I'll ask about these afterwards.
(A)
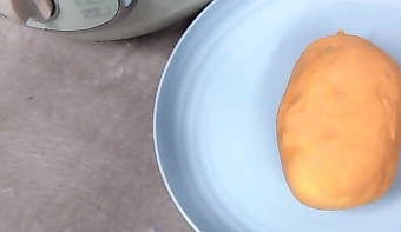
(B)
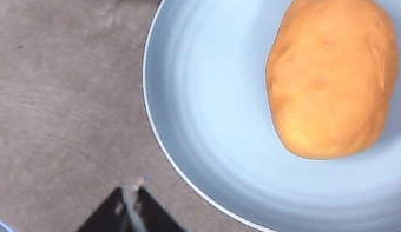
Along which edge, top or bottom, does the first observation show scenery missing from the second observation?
top
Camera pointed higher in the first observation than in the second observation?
yes
